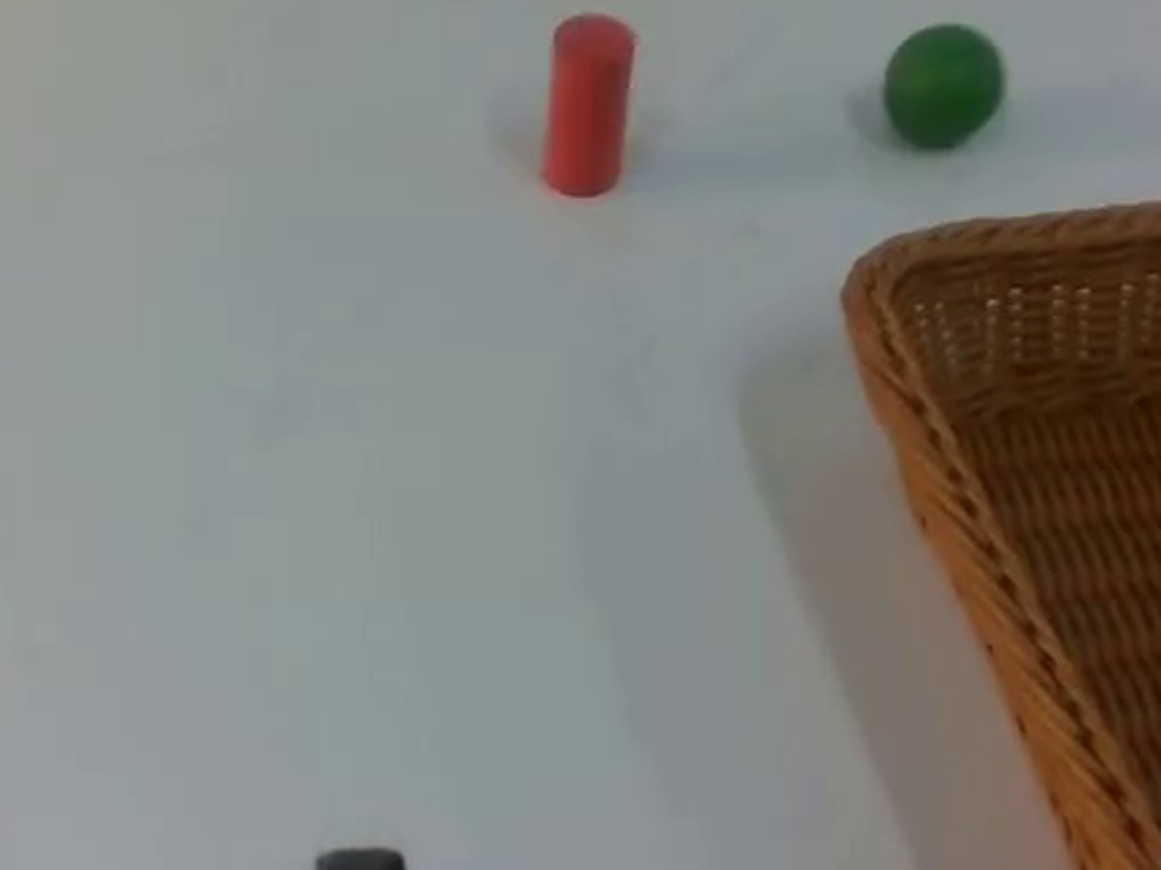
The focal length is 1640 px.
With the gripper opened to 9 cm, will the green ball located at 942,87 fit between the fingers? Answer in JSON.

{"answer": true}

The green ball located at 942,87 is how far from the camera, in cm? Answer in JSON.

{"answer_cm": 62}

